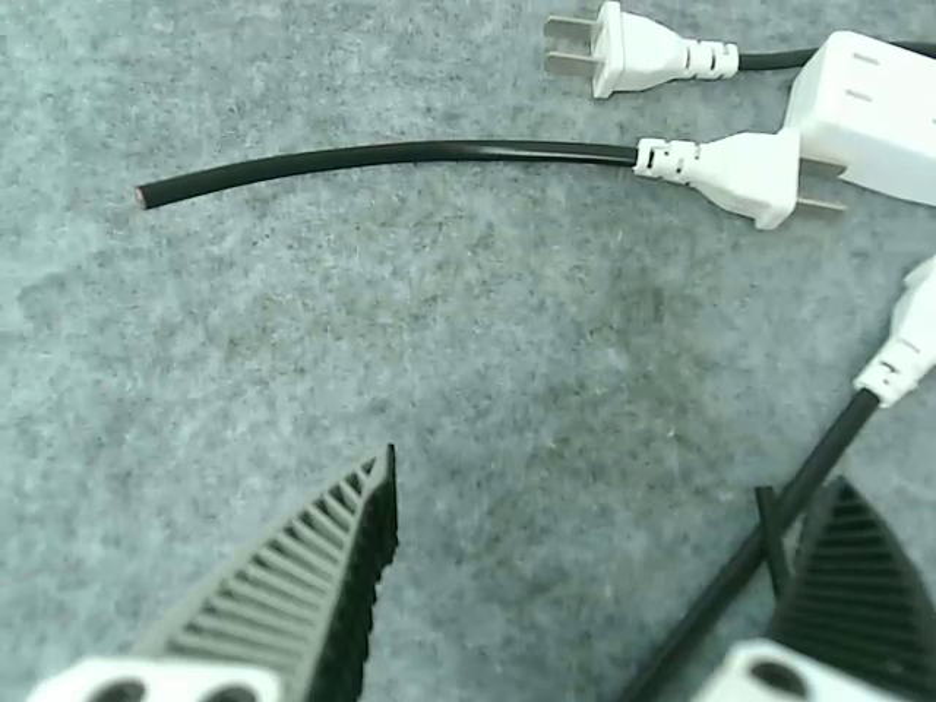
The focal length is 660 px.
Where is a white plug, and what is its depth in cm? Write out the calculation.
Pixel: (746, 171)
Edge pixels: (734, 137), (739, 214)
Span in pixels = √((739 - 734)² + (214 - 137)²) = 77 px
True span ≈ 1.9 cm
Depth = focal length × true span / span in pixels = 660 × 1.9 / 77 = 16.3 cm
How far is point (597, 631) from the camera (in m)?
0.142
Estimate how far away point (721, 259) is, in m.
0.170
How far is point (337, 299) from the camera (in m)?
0.164
